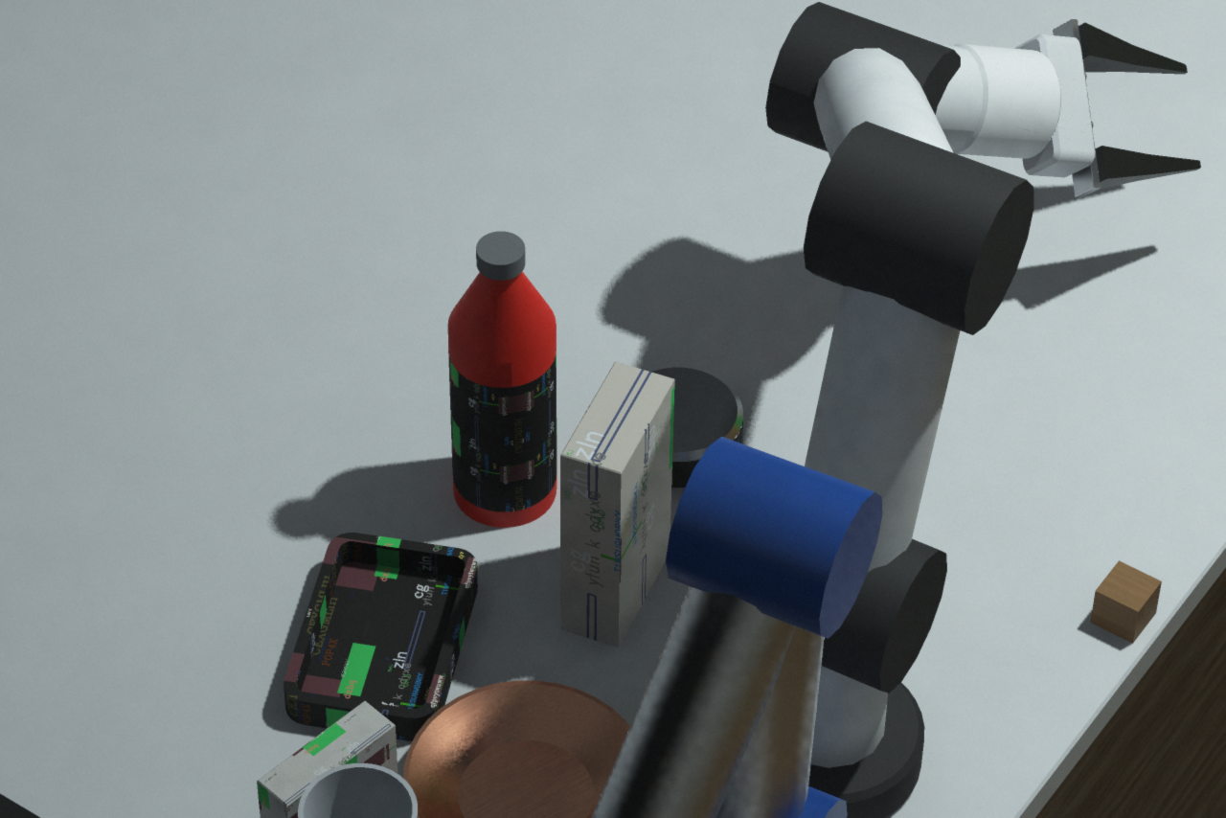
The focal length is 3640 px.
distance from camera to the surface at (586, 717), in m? 2.2
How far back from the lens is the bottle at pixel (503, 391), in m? 2.3
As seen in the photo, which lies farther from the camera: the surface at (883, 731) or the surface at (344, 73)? surface at (344, 73)
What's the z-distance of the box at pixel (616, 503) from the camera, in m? 2.2
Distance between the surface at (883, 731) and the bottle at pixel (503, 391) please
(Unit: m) 0.3
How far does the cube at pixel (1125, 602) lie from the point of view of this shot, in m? 2.3
